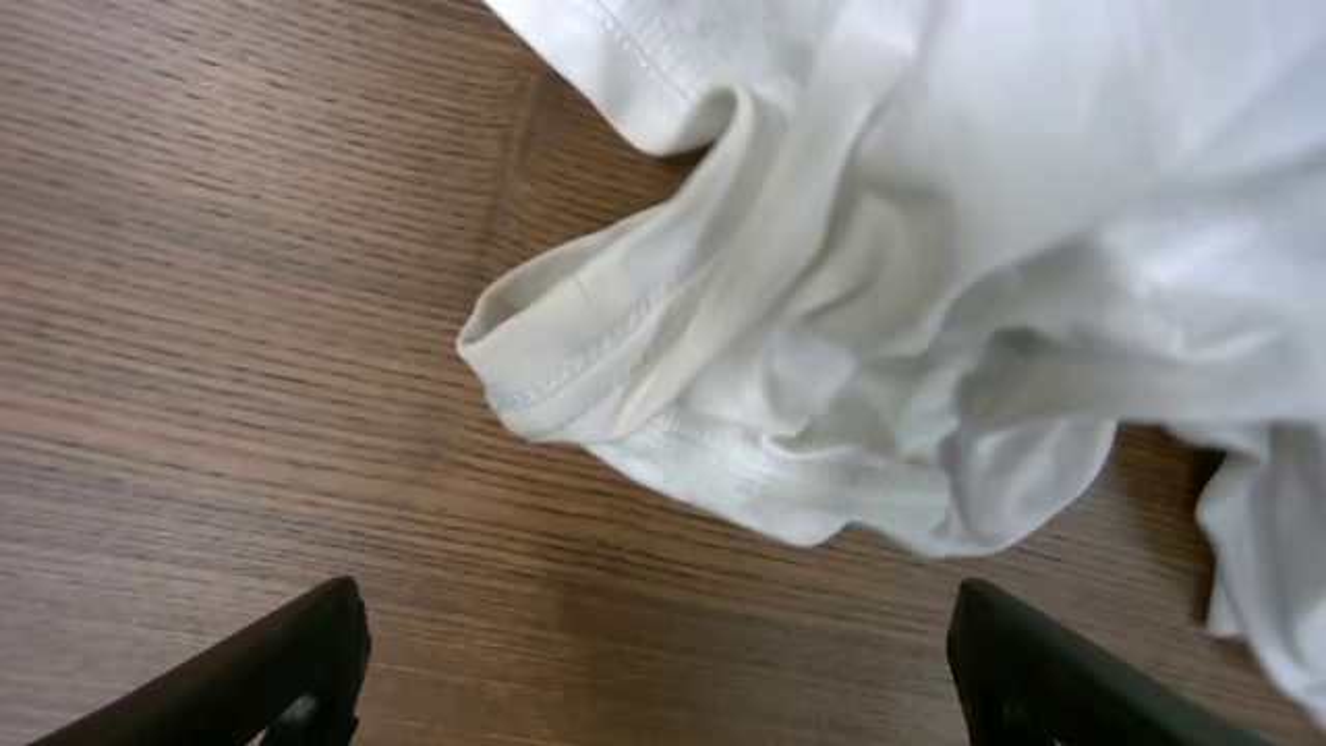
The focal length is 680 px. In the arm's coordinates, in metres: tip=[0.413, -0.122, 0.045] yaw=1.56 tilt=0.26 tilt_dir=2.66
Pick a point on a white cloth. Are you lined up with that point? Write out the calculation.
White cloth: pixel (978, 257)
Where the gripper would land: (630, 473)
Error right in the picture ~ 0.071 m
Error up in the picture ~ 0.048 m
Picture right, in the arm's axes = (cos(yaw), sin(yaw)) = (cos(1.56), sin(1.56)) = (0.011, 1.000)
Picture up, in the arm's axes = (-sin(yaw), cos(yaw)) = (-1.000, 0.011)
Move = error right * picture right + error up * picture up = 0.071 * (0.011, 1.000) + 0.048 * (-1.000, 0.011) = (-0.047, 0.072) m
New position = tip + move = (0.413, -0.122) + (-0.047, 0.072) = (0.366, -0.050) m
Distance to move = sqrt((-0.047)**2 + 0.072**2) = 0.086 m
Lined up (within 0.02 m)? 0.086 >= 0.02, so no
